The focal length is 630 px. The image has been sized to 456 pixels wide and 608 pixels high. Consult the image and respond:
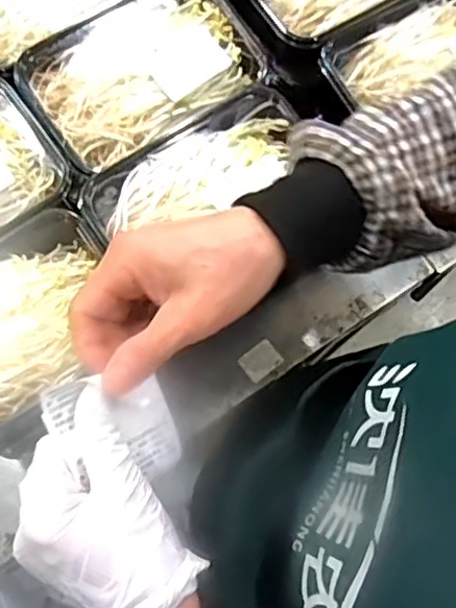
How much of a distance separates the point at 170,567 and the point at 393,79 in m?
0.428

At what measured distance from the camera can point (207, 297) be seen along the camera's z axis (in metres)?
0.299

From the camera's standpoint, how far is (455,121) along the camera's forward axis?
0.343m

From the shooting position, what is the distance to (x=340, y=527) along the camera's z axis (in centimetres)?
30.2

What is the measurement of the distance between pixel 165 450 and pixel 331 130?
183 mm

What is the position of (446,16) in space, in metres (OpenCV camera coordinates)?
(0.179, -0.236, 0.571)

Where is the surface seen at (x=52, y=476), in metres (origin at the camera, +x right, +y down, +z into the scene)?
(-0.084, 0.083, 0.286)

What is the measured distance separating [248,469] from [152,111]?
31.1 cm

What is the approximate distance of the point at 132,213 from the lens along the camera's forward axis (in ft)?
1.571

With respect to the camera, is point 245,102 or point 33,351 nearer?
point 33,351

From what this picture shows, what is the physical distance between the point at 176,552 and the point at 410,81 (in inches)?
16.54

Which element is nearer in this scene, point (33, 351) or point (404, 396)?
point (404, 396)

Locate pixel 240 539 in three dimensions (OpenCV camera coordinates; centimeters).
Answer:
(1.0, 19.5, 49.6)

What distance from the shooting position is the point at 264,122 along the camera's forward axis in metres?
0.516

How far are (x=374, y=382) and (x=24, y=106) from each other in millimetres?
342

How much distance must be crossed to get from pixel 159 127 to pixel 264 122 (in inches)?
3.27

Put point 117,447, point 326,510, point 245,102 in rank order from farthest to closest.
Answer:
point 245,102 → point 326,510 → point 117,447

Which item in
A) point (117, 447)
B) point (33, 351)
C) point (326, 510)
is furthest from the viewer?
point (33, 351)

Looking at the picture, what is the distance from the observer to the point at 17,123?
0.502m

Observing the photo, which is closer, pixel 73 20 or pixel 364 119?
pixel 364 119

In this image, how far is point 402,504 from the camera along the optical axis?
0.261m

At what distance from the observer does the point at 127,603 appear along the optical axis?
0.891 ft

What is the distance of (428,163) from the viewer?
0.341 m
